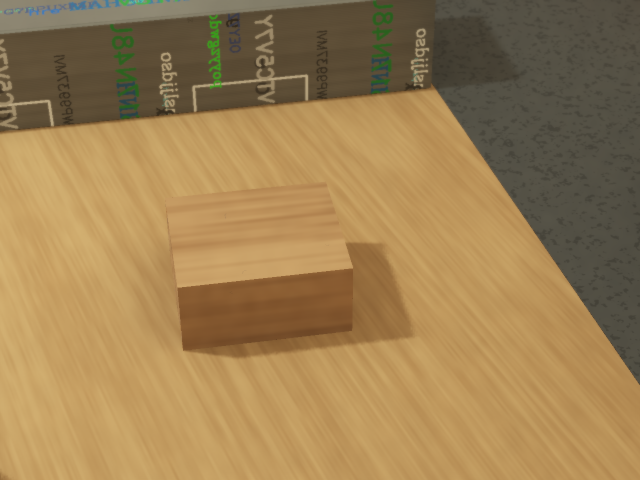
d(the spot at (450, 5), the block at pixel (258, 265)) = 204 mm.
foreground pick, the spot at (272, 150) vs the spot at (393, 449) = The spot at (393, 449).
depth difference (the spot at (450, 5) farther than the block at pixel (258, 265)) = 165 mm.
measured depth of the spot at (254, 41) = 434 mm.
measured depth of the spot at (18, 13) = 425 mm.
